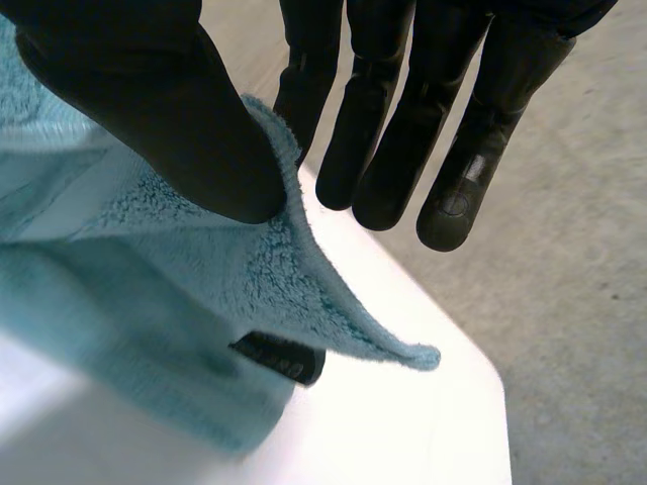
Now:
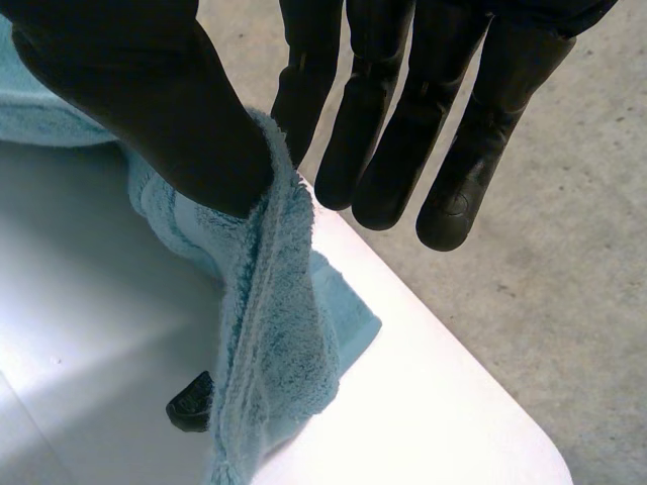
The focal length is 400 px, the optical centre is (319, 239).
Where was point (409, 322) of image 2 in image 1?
[362, 261]
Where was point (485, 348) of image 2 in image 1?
[436, 284]
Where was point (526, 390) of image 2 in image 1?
[471, 320]
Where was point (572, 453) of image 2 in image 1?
[509, 372]
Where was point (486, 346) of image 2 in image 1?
[437, 282]
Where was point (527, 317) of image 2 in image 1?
[473, 255]
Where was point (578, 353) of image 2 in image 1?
[517, 286]
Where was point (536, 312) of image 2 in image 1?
[481, 250]
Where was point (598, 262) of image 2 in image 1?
[538, 202]
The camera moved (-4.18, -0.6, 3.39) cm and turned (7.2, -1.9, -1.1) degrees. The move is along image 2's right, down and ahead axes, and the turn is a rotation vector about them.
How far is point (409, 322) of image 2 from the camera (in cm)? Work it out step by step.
In image 1: (362, 261)
Lens distortion: small
Corrected for the turn = (362, 261) rotated by (-7.2, 1.9, 1.1) degrees = (375, 313)
Parallax in x = 375 - 409 = -34 px
Pixels from centre = 375 - 319 = 56 px
Depth = (focal length · move right - pixels from centre · move ahead) / parallax = (400 · (-4.18) - 56 · 3.39) / (-34) = (-1672 - 189.84) / (-34) = -1861.84 / (-34) = 54.8 cm
